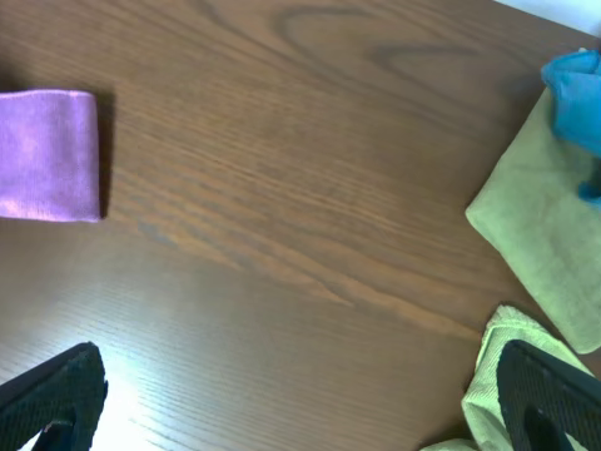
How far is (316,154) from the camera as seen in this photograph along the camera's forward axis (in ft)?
1.27

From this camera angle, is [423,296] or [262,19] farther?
[262,19]

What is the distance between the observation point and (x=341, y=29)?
0.41 metres

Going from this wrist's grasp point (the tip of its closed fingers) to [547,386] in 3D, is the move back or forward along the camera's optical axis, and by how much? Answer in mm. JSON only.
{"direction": "back", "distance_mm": 18}

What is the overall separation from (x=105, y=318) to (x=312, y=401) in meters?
0.20

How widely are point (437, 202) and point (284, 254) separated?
0.15 metres

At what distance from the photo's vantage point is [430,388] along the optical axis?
14.45 inches

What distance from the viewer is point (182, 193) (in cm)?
37.3

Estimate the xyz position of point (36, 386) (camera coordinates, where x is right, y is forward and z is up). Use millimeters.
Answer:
(-47, 71, -29)

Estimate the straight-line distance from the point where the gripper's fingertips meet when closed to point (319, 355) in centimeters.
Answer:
28.1

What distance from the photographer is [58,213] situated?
33.4 cm

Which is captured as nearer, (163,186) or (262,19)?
(163,186)

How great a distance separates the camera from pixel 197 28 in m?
0.40

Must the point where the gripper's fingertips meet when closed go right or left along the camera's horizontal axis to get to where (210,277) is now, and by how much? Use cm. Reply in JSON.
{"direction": "left", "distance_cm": 7.9}

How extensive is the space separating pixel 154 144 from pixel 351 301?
0.23m

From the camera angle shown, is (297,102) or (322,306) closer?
(322,306)

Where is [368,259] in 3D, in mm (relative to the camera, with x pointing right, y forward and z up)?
(63, 379, -32)

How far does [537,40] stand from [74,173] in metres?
0.47

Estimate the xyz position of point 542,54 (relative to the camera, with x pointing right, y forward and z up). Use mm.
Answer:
(253, 423, 179)

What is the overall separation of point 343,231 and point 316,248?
31 millimetres

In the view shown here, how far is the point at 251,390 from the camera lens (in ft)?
1.16

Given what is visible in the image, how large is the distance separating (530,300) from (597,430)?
0.36 meters

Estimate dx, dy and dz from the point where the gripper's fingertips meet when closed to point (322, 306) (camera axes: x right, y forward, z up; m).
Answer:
(0.021, 0.274, -0.039)

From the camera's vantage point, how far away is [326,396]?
0.36m

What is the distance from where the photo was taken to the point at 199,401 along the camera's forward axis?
0.35 meters
